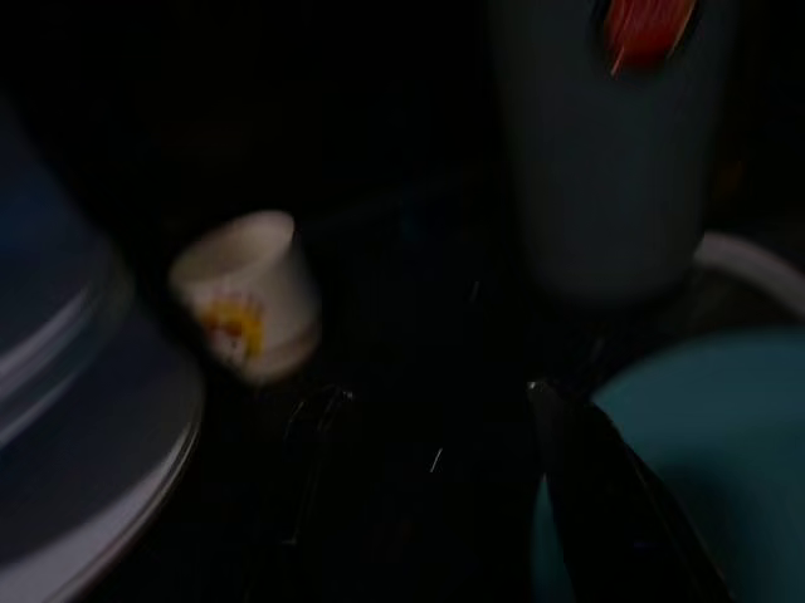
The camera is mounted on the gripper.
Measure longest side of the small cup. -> Somewhere around 0.108m.
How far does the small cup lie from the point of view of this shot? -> It's 0.294m away.
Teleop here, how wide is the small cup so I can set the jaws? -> Maybe 0.073m.
